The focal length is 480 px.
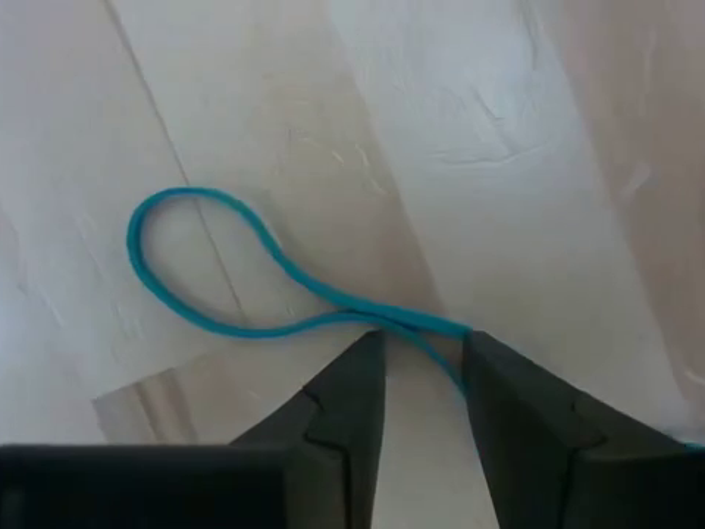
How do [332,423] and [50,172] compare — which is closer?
[332,423]

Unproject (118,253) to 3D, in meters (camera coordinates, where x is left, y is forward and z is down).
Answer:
(0.053, 0.111, -0.002)

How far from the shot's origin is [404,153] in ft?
0.339

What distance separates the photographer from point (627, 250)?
102 millimetres

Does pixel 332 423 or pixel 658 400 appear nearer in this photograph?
pixel 332 423

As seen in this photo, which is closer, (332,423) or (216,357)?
(332,423)

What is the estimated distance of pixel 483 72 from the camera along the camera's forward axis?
3.94 inches

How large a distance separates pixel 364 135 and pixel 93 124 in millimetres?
60

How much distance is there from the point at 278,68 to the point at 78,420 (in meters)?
0.095

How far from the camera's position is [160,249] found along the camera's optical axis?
0.110 m

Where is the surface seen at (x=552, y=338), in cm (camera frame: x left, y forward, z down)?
(-4.6, 10.5, 1.7)

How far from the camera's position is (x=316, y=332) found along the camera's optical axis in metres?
0.110

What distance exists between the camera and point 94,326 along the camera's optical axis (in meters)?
0.114

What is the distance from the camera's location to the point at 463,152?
102mm

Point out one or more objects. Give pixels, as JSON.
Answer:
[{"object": "teal band", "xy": [225, 276]}]

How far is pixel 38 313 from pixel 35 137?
4.0 cm

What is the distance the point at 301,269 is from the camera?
108 millimetres
